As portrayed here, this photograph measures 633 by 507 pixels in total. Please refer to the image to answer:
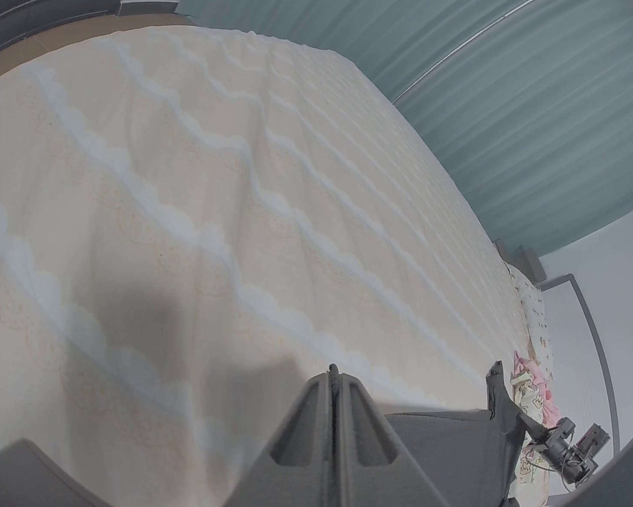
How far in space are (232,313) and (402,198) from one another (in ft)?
1.07

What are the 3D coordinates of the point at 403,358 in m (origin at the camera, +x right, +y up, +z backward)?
(0.079, -0.097, -0.185)

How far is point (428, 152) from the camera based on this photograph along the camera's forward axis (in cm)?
87.3

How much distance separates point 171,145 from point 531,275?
7.021 feet

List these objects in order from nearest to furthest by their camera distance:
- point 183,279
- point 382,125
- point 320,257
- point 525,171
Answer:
point 183,279
point 320,257
point 382,125
point 525,171

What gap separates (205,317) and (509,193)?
5.943 ft

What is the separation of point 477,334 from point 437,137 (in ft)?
4.07

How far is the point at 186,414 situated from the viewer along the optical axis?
0.08 meters

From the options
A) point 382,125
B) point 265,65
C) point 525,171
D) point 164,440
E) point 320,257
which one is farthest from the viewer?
point 525,171

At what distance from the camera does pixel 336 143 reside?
0.30 meters

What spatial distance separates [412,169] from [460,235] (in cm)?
23.5

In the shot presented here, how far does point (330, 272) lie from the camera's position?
179 millimetres

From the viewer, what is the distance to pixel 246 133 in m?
0.19

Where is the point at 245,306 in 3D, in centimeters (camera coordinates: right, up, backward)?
(-4.1, -3.0, -12.5)

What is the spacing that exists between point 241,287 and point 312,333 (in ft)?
0.18

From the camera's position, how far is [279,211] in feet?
0.57

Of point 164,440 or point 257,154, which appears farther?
point 257,154

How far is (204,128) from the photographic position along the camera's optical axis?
161mm

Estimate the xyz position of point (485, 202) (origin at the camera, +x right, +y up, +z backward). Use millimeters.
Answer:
(1173, 370, -1306)

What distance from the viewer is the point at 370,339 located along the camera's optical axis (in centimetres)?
17.1

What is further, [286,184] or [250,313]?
[286,184]

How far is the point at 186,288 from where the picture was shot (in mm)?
109
